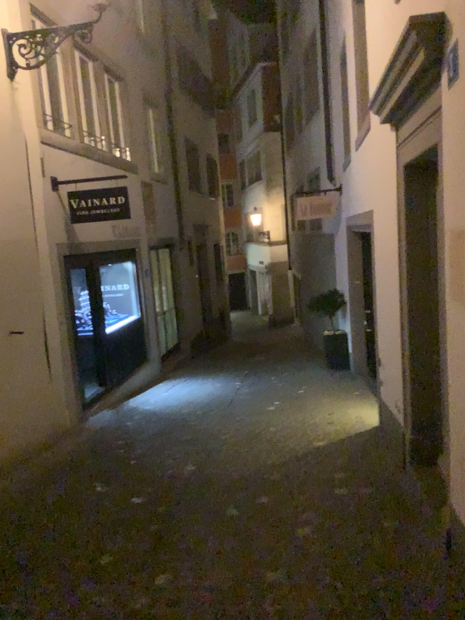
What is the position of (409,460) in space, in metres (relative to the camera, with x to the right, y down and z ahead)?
(1.45, 1.28, 4.14)

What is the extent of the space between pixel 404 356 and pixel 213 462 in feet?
6.37

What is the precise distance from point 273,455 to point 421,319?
73.8 inches

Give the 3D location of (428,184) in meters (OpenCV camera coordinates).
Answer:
(1.40, -0.85, 3.62)

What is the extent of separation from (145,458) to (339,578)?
249 centimetres

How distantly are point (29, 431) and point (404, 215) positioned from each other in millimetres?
3787

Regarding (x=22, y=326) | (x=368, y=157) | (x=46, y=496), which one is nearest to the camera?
(x=46, y=496)

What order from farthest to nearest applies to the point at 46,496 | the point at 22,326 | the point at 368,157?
1. the point at 22,326
2. the point at 368,157
3. the point at 46,496

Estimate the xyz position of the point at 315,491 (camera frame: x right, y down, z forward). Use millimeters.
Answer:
(626, 1415, 3826)

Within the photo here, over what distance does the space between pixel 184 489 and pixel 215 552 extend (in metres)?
1.04

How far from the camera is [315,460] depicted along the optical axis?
4504 millimetres

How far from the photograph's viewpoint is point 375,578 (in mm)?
2650

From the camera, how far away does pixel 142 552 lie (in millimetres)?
3082

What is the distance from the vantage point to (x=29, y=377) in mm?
4801

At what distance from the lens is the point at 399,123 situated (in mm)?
3160

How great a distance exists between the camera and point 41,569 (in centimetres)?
292

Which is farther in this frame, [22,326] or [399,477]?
[22,326]

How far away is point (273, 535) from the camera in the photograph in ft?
10.5

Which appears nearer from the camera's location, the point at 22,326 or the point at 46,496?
the point at 46,496

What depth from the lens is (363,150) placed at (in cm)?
450

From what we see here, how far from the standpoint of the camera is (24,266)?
15.7 feet

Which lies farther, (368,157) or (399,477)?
(368,157)

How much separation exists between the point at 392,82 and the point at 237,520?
2933mm
